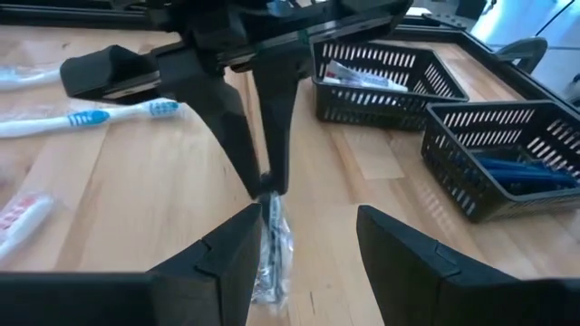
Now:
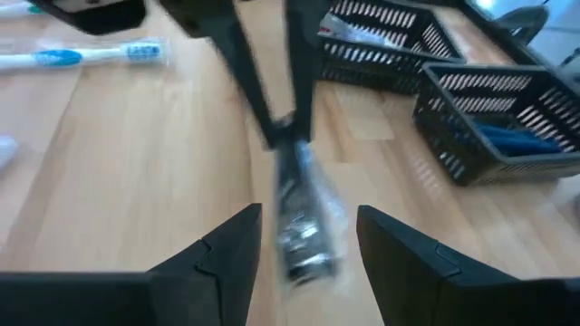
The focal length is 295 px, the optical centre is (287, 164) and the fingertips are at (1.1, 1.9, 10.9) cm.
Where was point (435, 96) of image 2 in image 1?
[441, 133]
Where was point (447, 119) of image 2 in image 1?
[454, 155]
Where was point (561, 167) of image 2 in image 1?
[575, 199]
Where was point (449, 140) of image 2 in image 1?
[458, 177]
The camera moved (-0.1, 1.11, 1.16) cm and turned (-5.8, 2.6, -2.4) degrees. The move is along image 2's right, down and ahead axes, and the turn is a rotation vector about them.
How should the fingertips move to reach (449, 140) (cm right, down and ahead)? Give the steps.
Match in image 1: (458, 177)
Lens distortion: small
Without the rotation = (458, 177) rotated by (5.8, -2.6, 2.4) degrees = (440, 154)
Shift in y = 154 − 140 = 14 px
Pixels from centre = 154 − 164 = -10 px
Depth = (focal length × move down − pixels from centre × move ahead) / shift = (295 × 1.11 − (-10) × 1.16) / 14 = (327.45 − (-11.6)) / 14 = 339.05 / 14 = 24.2 cm
Right of the camera ≈ 13.5 cm
Down from the camera ≈ -2.0 cm
Offset = (right, down, depth) − fingertips = (13.5, -2.0, 24.2) − (1.1, 1.9, 10.9) = (12.4, -3.9, 13.3) cm
Between the fingers? no
